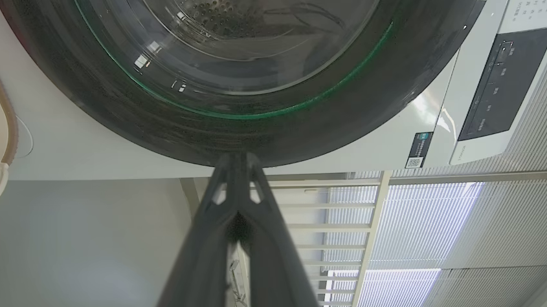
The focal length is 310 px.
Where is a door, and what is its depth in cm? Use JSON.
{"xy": [431, 45], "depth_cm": 31.7}
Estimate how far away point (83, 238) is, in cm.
82.8
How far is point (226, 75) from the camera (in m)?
0.408
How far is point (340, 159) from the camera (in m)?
0.473
